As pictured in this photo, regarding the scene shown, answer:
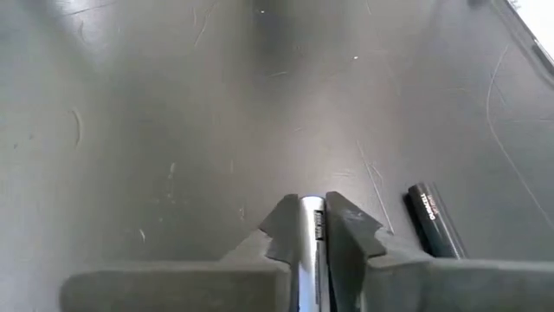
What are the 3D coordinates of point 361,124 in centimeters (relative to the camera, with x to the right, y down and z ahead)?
(4.4, -1.8, 14.9)

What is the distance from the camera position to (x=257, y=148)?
0.14 m

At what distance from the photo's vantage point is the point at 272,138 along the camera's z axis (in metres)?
0.15

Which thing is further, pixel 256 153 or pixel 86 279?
pixel 256 153

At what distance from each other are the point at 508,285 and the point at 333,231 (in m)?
0.05

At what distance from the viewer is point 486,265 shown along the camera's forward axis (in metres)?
0.04

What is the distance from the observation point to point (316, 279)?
3.27 inches

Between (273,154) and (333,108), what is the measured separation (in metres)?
0.04

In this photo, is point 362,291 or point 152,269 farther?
point 362,291

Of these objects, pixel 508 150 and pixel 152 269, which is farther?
pixel 508 150

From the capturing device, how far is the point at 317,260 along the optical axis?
0.09m

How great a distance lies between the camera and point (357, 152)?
0.468ft

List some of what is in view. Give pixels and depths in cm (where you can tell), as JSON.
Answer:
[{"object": "dark battery", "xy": [430, 220]}, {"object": "silver battery", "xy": [309, 251], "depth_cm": 8.7}]

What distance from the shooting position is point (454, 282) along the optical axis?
0.115 feet

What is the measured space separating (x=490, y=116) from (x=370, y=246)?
13.3cm

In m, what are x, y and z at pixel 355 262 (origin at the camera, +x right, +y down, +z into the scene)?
(0.019, 0.025, 0.068)

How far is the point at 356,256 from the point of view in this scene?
0.07m
